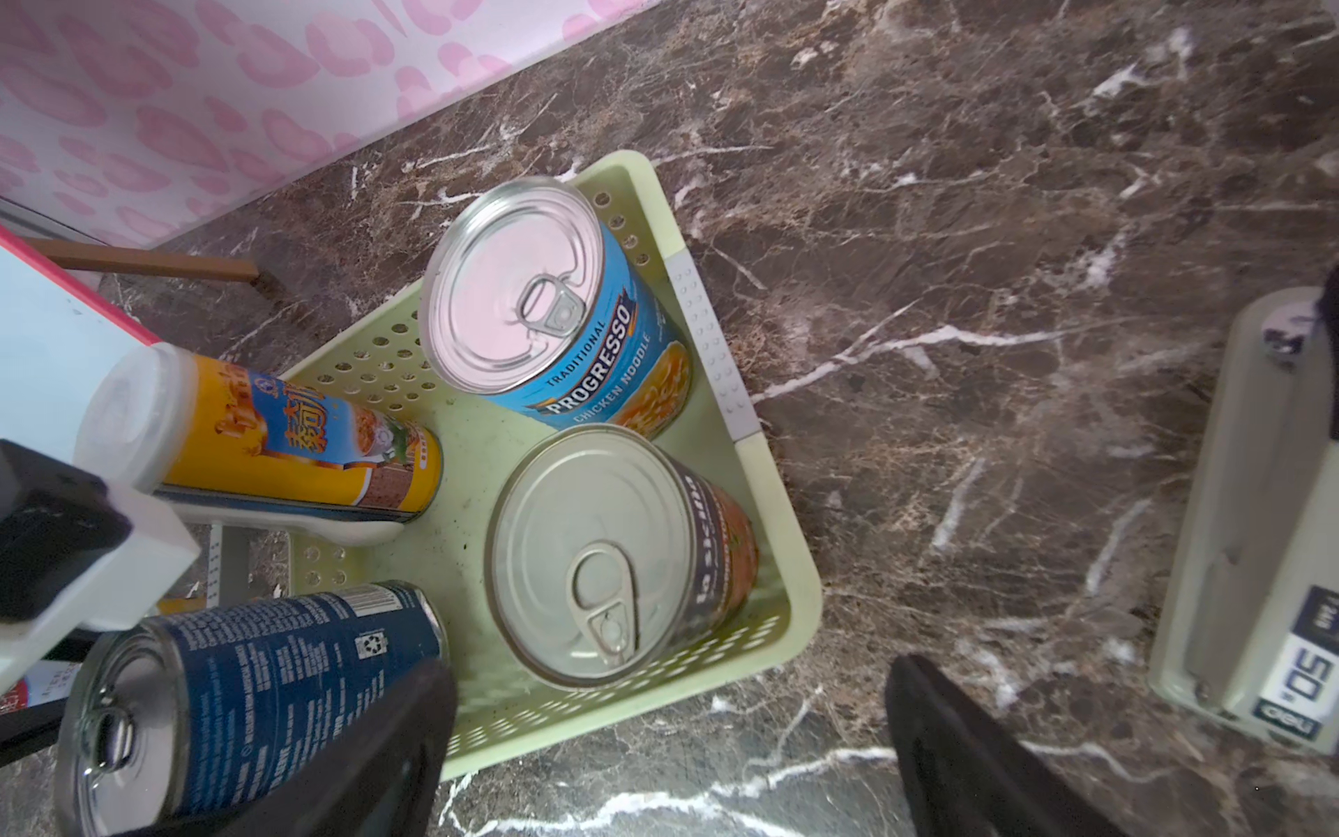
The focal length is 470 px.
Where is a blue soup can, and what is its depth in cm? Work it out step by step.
Position in the image: (546, 329)
Edges: (464, 390), (633, 269)
Size in the image = √((633 - 464)² + (390 - 269)²) = 208 px
Actual size ≈ 7.9 cm
Depth = focal length × actual size / size in the image = 470 × 7.9 / 208 = 17.9 cm
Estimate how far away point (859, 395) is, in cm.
23.4
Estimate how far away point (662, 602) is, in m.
0.136
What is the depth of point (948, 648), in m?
0.197
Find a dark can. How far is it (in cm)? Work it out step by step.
Position in the image: (621, 559)
Edges: (554, 436), (665, 656)
Size in the image = √((665 - 554)² + (656 - 436)²) = 246 px
Actual size ≈ 7.4 cm
Depth = focal length × actual size / size in the image = 470 × 7.4 / 246 = 14.1 cm
